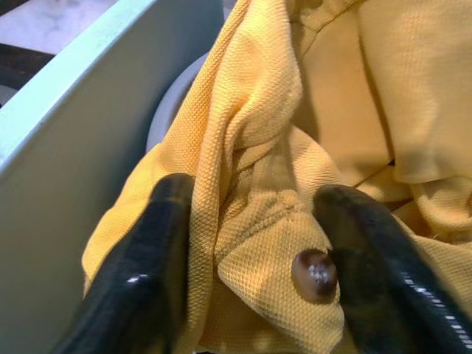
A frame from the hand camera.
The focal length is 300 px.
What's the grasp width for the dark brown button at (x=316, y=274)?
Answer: 0.011 m.
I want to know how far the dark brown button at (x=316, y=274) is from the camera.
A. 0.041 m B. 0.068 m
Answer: B
